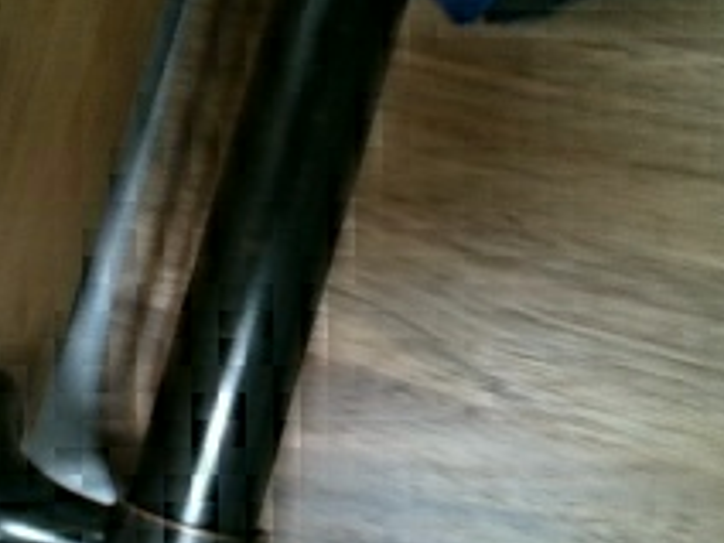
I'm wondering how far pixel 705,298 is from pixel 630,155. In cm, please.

Looks like 3.3 centimetres.

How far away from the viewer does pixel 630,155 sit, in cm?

Maybe 22.7 centimetres.

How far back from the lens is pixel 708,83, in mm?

228 millimetres from the camera.

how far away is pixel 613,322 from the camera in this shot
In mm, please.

About 224 millimetres.

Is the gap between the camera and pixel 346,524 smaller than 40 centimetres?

Yep

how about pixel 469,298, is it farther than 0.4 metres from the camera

Nope

